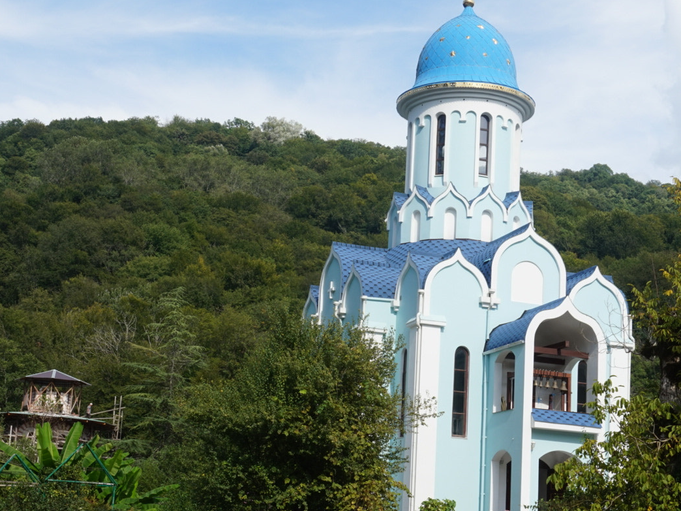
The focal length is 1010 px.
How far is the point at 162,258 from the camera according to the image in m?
61.3

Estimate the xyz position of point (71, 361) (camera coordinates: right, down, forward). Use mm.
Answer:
(-12757, 5039, 47373)

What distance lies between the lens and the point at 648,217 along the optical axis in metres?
62.2

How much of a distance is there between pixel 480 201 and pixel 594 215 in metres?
36.5

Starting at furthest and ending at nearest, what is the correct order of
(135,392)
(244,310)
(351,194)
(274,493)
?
1. (351,194)
2. (244,310)
3. (135,392)
4. (274,493)

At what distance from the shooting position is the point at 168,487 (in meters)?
23.0

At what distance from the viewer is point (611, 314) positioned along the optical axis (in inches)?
1035

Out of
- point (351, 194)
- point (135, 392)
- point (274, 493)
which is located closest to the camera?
point (274, 493)

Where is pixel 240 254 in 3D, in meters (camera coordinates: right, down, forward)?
(-6.09, -0.08, 61.14)

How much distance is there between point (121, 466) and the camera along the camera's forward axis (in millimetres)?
23119

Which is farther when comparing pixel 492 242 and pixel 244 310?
pixel 244 310

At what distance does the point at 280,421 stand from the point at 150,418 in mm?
21082

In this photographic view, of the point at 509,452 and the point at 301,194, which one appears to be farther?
the point at 301,194

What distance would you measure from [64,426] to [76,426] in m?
7.70

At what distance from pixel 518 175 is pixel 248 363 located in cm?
1213

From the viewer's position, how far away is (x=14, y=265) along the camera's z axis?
61.0 m

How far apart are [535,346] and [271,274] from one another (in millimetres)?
32609

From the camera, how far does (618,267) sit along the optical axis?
53.7 meters

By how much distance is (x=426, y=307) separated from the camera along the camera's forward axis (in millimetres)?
25239

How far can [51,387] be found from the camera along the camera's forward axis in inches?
1202

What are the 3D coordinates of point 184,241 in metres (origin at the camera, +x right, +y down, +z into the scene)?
(-9.92, -0.91, 64.06)

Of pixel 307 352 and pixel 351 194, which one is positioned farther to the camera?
pixel 351 194

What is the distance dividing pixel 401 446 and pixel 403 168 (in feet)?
181
